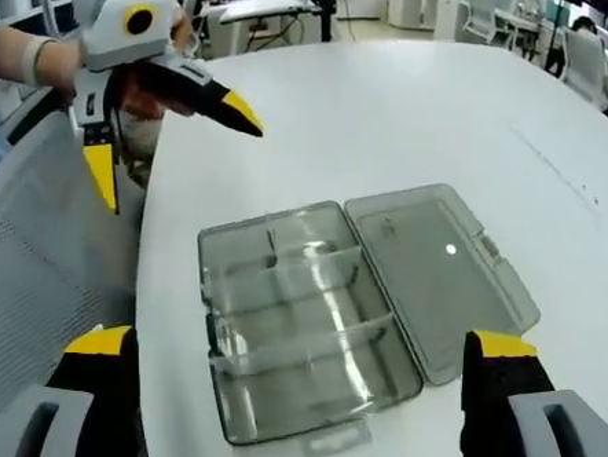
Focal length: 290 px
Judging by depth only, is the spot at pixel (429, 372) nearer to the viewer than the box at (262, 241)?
Yes
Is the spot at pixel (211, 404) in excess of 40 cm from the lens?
No
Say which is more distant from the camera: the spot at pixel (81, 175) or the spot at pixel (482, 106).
Between the spot at pixel (482, 106) and the spot at pixel (81, 175), the one that lies farther from the camera is the spot at pixel (482, 106).
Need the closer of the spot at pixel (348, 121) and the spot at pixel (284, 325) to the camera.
Of the spot at pixel (348, 121) and the spot at pixel (284, 325), the camera is closer to the spot at pixel (284, 325).
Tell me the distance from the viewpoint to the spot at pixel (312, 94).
The depth of the spot at pixel (312, 94) is 45.7 cm.
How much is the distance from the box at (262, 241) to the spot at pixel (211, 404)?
A straight line from the box at (262, 241) to the spot at pixel (211, 404) would be 13.7 cm long.
